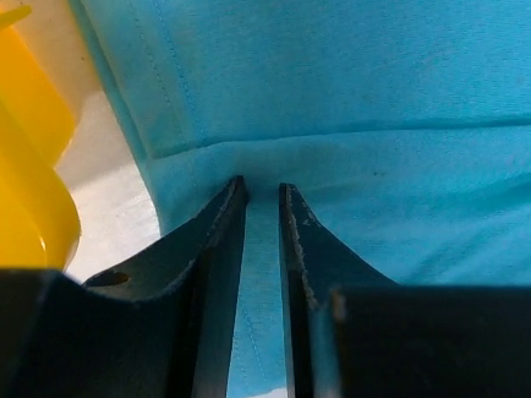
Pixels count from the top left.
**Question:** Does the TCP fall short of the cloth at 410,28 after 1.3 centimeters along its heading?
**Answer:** Yes.

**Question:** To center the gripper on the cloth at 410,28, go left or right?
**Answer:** The cloth at 410,28? right.

